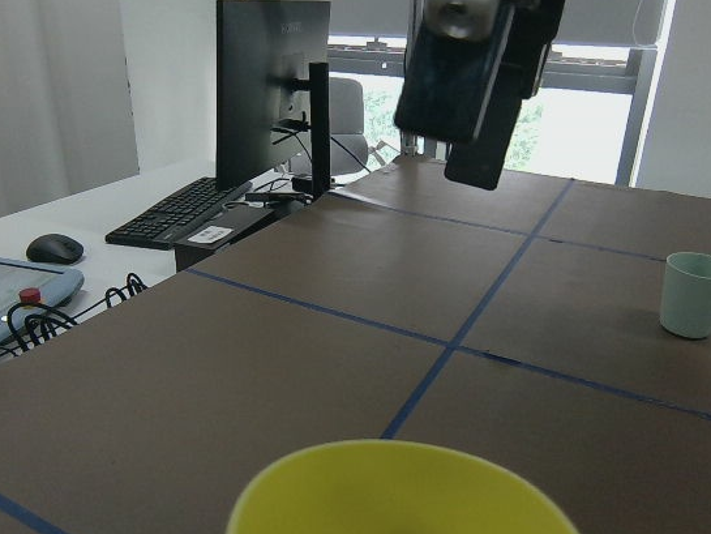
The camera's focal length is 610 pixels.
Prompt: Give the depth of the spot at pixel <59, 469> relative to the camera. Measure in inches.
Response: 19 inches.

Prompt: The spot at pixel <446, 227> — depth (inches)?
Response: 41 inches.

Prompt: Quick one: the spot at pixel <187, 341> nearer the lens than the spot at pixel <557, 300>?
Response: Yep.

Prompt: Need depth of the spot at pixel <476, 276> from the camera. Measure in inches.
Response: 34 inches.

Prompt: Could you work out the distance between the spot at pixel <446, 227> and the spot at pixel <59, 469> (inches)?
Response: 28 inches.

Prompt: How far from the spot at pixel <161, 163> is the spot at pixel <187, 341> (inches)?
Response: 62 inches.

